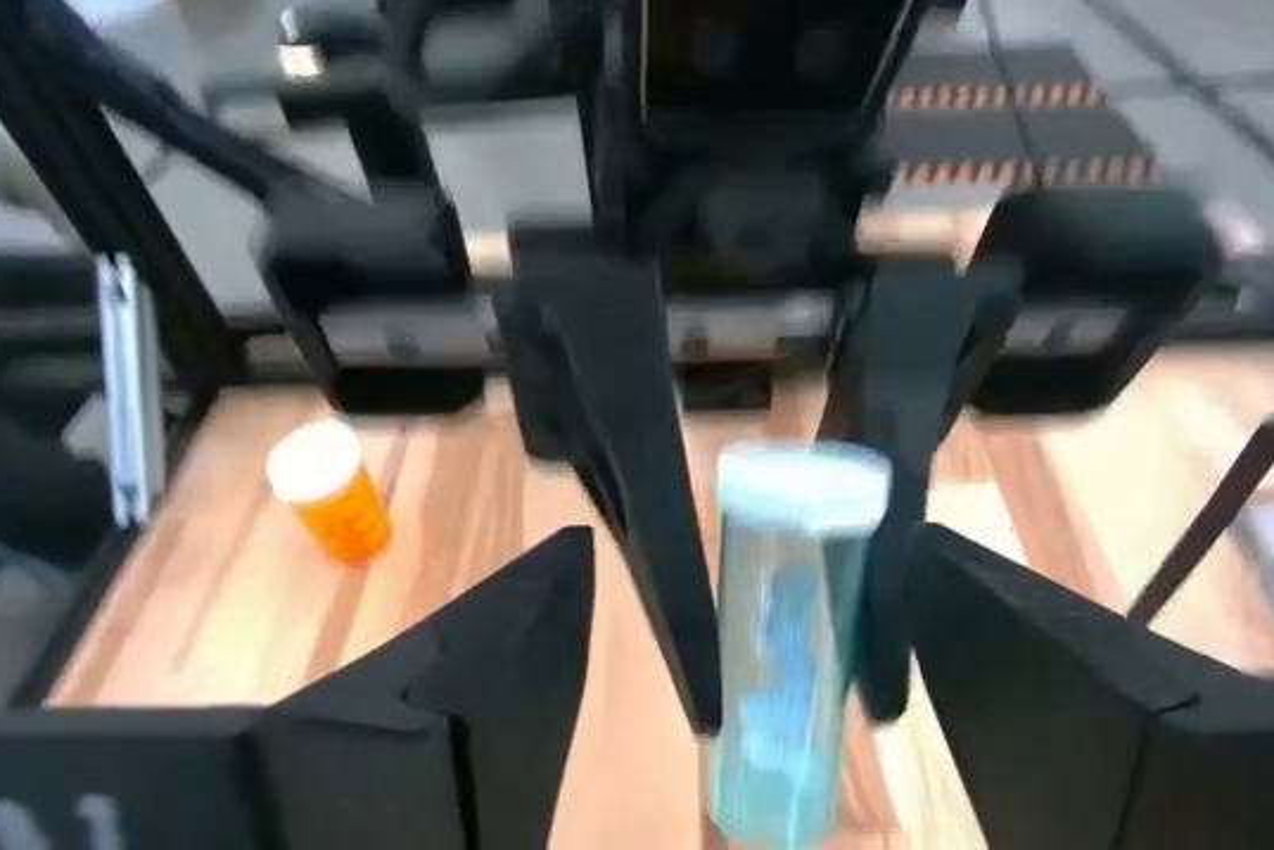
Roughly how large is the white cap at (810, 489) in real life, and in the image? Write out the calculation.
True size ≈ 2.5 cm
Endpoints: (717, 489), (888, 489)
Apparent size = 888 - 717 = 171 px
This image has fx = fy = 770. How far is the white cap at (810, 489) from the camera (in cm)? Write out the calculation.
Depth = focal length × true size / apparent size = 770 × 2.5 / 171 = 11.3 cm
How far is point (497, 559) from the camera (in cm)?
42.2
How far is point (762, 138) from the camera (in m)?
0.15
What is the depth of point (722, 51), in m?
0.13
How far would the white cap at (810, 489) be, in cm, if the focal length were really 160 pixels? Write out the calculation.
Depth = focal length × true size / apparent size = 160 × 2.5 / 171 = 2.3 cm
